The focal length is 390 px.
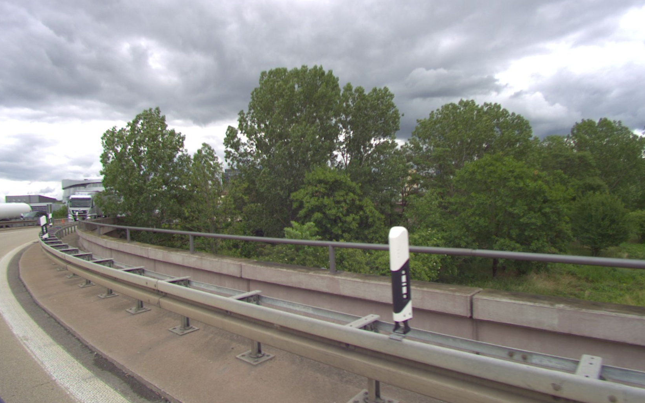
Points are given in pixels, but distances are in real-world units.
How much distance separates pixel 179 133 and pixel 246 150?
7.77 metres

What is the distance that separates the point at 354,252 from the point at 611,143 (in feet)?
209

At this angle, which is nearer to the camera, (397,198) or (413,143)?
(397,198)

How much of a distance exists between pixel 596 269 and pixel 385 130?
27.2 m

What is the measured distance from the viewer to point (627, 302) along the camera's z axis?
35.5 metres

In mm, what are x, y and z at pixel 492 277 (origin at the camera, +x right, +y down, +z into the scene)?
(17058, 7510, 40521)

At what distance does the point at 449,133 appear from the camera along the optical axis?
60428 millimetres

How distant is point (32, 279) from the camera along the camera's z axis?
25.5 ft

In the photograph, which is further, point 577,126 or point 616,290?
point 577,126

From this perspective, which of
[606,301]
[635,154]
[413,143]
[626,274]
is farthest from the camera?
[635,154]

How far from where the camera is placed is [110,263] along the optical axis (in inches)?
364

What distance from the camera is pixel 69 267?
355 inches

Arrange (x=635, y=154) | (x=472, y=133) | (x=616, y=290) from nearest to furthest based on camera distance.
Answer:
(x=616, y=290) < (x=472, y=133) < (x=635, y=154)

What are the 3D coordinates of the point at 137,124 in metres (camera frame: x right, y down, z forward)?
(-19.37, -7.82, 39.70)

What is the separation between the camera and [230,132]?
44.8 meters

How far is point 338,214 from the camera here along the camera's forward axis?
3336 cm

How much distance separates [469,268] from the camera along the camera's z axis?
144ft

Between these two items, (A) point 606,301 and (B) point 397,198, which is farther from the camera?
(B) point 397,198

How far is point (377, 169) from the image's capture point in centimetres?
4656

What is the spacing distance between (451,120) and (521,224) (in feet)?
104

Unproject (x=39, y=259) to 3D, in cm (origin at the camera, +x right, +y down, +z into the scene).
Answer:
(-803, 161, 1060)

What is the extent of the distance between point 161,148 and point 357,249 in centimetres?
2128

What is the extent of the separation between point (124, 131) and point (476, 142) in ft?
151
